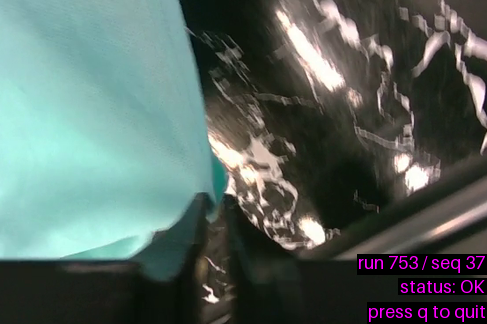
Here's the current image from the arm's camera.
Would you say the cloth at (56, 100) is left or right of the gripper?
left
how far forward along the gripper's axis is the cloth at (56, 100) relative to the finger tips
0.060 m
